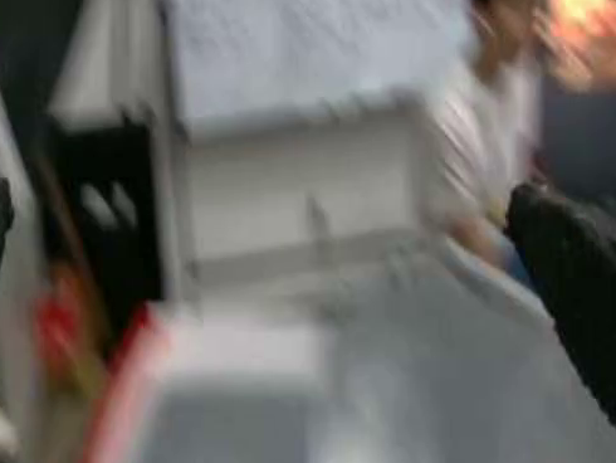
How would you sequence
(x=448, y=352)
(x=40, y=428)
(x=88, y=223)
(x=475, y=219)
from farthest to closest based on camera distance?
1. (x=88, y=223)
2. (x=40, y=428)
3. (x=475, y=219)
4. (x=448, y=352)

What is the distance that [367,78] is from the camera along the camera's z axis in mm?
2596

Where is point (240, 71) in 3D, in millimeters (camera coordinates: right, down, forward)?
(-274, -487, 2432)

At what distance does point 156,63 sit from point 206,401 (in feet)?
7.538

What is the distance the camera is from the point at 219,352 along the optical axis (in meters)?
0.370

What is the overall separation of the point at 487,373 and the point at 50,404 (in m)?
2.329

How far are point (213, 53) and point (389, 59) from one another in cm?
74.4

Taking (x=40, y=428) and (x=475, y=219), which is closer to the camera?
(x=475, y=219)

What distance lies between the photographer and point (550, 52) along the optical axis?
1182 mm

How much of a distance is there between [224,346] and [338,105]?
226.5cm

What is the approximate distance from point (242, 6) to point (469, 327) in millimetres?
2152

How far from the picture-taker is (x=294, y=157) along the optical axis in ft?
9.074

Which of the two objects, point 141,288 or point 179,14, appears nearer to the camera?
point 179,14

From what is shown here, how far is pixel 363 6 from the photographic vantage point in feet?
8.279

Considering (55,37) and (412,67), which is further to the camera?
(412,67)

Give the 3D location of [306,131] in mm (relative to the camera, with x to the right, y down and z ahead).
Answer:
(-16, -337, 2748)

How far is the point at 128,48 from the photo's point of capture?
244.2 centimetres

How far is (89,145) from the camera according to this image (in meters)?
2.489

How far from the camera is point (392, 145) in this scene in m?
2.877

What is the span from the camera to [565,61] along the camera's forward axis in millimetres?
1188

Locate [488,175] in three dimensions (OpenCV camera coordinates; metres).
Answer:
(0.469, -0.115, 1.713)

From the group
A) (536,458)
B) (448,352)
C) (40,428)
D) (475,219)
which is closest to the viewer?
(536,458)

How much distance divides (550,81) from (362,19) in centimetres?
143.4
